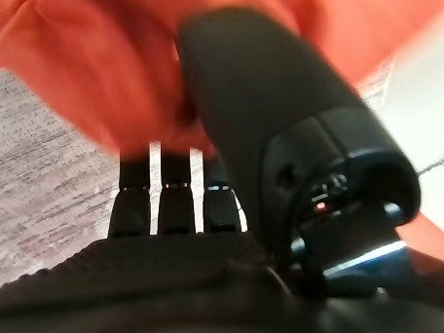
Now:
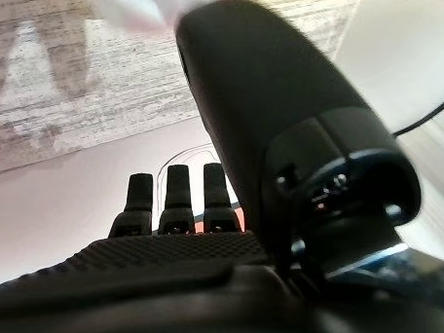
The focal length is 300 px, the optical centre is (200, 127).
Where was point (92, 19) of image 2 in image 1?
hidden
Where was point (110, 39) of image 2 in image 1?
hidden
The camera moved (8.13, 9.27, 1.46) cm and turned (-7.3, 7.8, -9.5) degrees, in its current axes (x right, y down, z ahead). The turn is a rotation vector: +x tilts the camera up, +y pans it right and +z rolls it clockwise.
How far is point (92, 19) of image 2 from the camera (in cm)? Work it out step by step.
In image 1: hidden, so can't triangulate
Estimated depth: about 89.6 cm
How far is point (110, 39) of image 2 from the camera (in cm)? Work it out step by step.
In image 1: hidden, so can't triangulate
Estimated depth: about 96.6 cm
